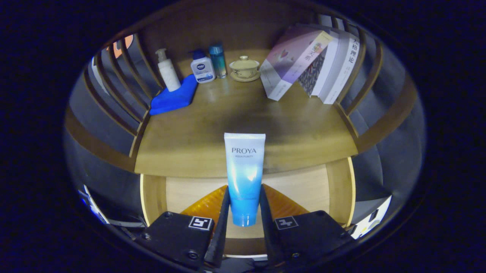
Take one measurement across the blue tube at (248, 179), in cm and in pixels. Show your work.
Actual span ≈ 3.5 cm
Edge pixels: (227, 179), (261, 180)
Apparent span = √((261 − 227)² + (180 − 179)²) = 34 px
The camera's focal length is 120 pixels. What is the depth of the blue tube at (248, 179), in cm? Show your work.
Depth = focal length × actual span ÷ apparent span = 120 × 3.5 ÷ 34 = 12.4 cm
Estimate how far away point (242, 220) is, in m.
0.12
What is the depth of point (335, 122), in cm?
23.1
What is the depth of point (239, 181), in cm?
11.7
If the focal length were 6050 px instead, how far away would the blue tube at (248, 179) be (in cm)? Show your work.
Depth = focal length × actual span ÷ apparent span = 6050 × 3.5 ÷ 34 = 622.8 cm
